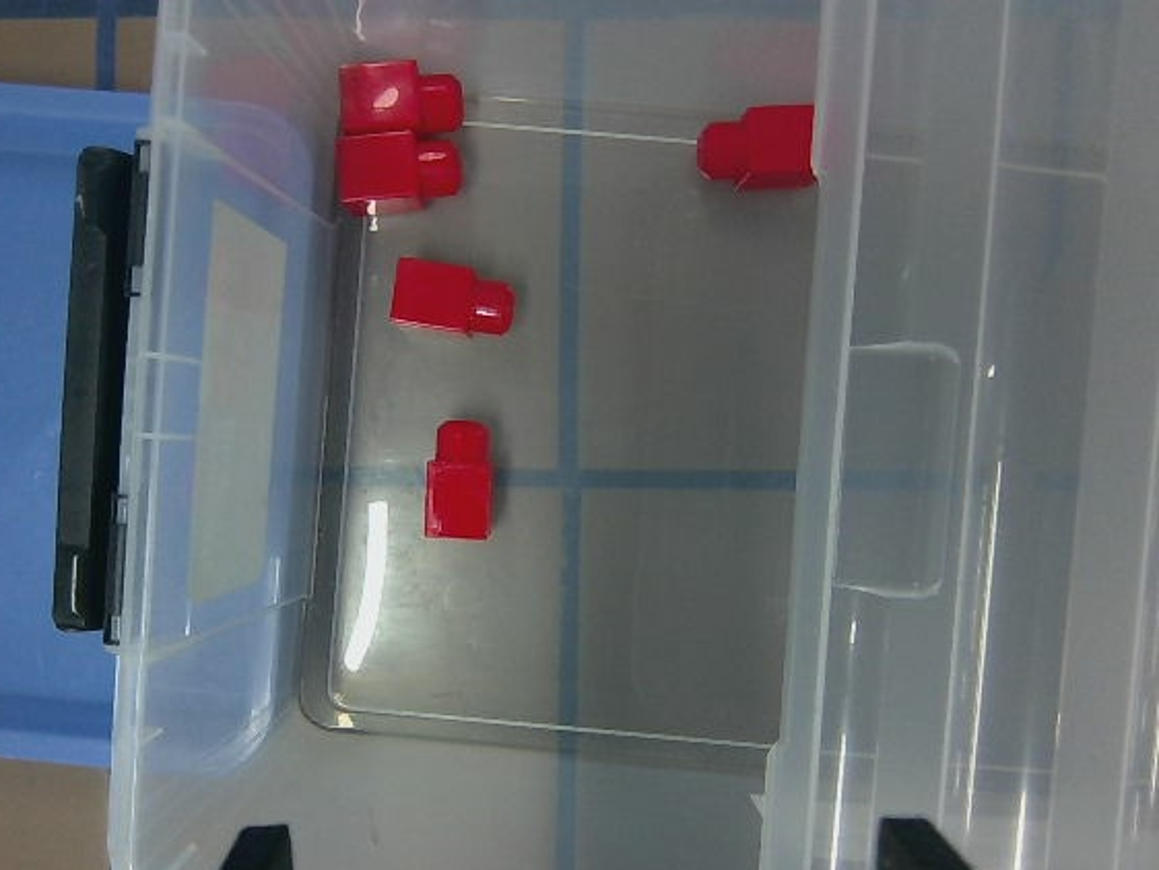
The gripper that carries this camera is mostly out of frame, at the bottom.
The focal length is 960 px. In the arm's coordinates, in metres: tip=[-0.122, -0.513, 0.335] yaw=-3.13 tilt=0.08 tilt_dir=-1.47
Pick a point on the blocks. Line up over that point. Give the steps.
Blocks: pixel (458, 477)
Going straight down, the gripper lands at: (539, 591)
Gap right in the image ≈ -0.037 m
Gap up in the image ≈ 0.059 m
Image right, in the arm's axes = (cos(yaw), sin(yaw)) = (cos(-3.13), sin(-3.13)) = (-1.000, -0.012)
Image up, in the arm's axes = (-sin(yaw), cos(yaw)) = (0.012, -1.000)
Move = gap right · image right + gap up · image up = -0.037 · (-1.000, -0.012) + 0.059 · (0.012, -1.000) = (0.038, -0.059) m
Target = tip + move = (-0.122, -0.513) + (0.038, -0.059) = (-0.084, -0.572) m
Length of the move = √(0.038² + (-0.059)²) = 0.070 m
Lined up already (within 0.02 m)? 0.070 ≥ 0.02, so no
